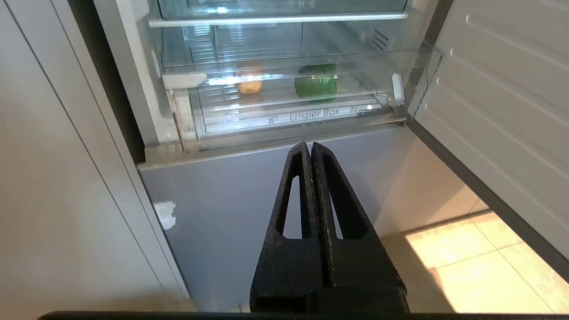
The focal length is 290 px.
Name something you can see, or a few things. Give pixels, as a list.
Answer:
- see-through pull-out fridge drawer [284, 111]

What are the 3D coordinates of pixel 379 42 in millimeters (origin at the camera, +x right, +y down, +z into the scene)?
(197, -242, 592)

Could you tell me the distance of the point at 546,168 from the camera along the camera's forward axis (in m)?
0.358

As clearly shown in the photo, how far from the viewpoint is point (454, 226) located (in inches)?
51.67

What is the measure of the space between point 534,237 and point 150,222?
76.3 centimetres

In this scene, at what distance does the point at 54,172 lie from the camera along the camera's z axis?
1.793 feet

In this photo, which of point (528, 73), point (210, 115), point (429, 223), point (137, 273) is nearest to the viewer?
point (528, 73)

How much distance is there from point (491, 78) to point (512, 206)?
0.611ft

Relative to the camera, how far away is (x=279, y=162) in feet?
1.864

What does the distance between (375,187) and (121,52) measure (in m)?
0.618

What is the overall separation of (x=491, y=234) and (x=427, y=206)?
495 mm

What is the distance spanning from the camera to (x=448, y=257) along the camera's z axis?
1206 mm

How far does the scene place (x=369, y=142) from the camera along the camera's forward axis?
60.9 cm

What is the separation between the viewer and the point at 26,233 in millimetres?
626

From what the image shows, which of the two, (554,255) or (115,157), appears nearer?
(554,255)

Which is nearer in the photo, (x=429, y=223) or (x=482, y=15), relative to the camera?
(x=482, y=15)

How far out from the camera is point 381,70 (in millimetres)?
483

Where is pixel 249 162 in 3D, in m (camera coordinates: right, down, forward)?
(-0.066, 0.007, 0.548)
